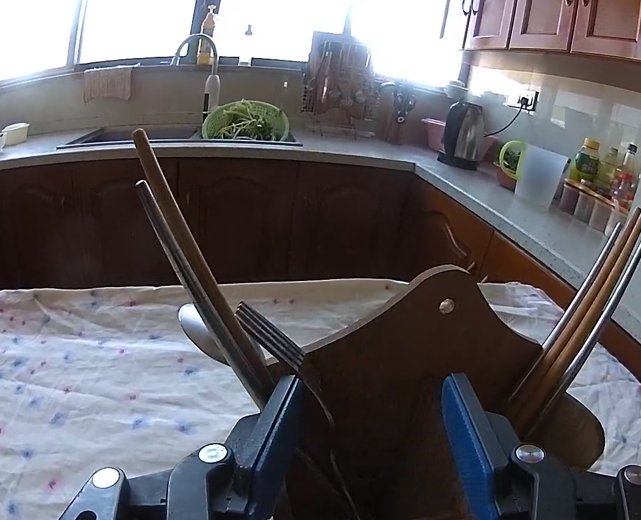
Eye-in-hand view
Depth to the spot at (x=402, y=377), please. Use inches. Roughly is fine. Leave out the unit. 6
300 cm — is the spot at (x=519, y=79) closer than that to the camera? yes
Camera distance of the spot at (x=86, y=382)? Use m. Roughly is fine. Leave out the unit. 0.28
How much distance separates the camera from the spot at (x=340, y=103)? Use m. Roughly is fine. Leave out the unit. 1.37
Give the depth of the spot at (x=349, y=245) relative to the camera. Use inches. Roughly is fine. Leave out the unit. 48
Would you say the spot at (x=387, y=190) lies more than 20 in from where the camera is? yes
